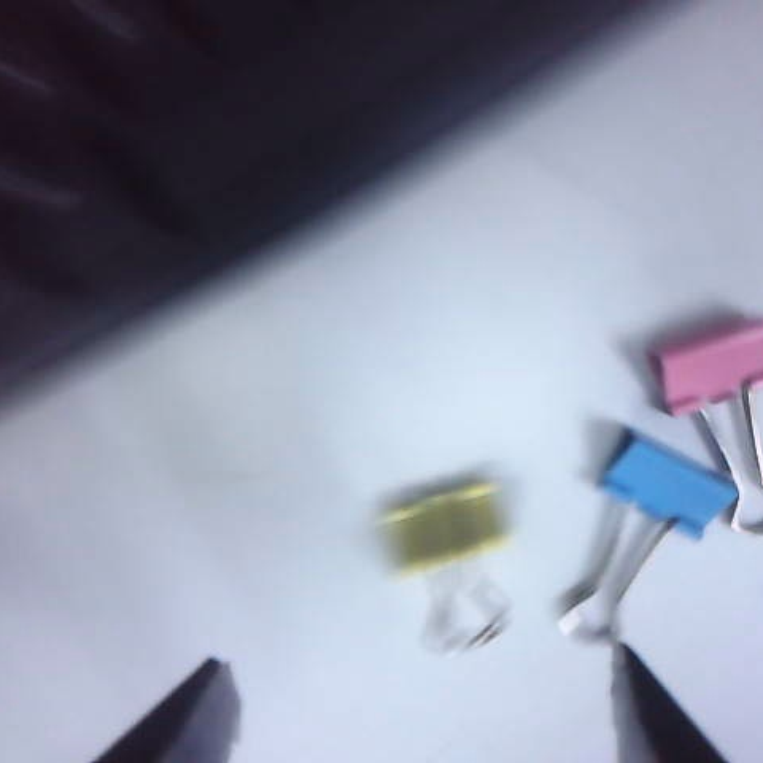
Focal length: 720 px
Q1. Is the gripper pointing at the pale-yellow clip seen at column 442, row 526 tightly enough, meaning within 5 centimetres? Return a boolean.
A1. true

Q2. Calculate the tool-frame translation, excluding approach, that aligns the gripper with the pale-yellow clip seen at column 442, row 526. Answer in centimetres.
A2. 0.2 centimetres to the left, then 2.6 centimetres down

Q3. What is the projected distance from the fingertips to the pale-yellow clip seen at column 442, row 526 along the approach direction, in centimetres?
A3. 6.0 centimetres

